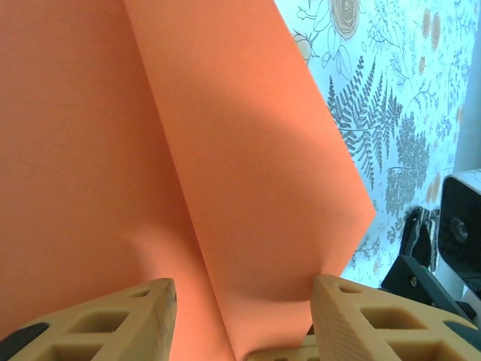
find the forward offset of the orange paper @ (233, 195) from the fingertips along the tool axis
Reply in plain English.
The orange paper @ (233, 195) lies ahead of the gripper tips, along the gripper axis, by 0.6 cm.
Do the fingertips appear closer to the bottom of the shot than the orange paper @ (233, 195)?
Yes.
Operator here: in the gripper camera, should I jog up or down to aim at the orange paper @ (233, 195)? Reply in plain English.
Going by the hand-eye camera, the hand must shift toward the orange paper @ (233, 195) up.
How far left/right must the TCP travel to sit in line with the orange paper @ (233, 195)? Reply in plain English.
The left-right offset of the orange paper @ (233, 195) with respect to the end effector is 0.3 cm left.
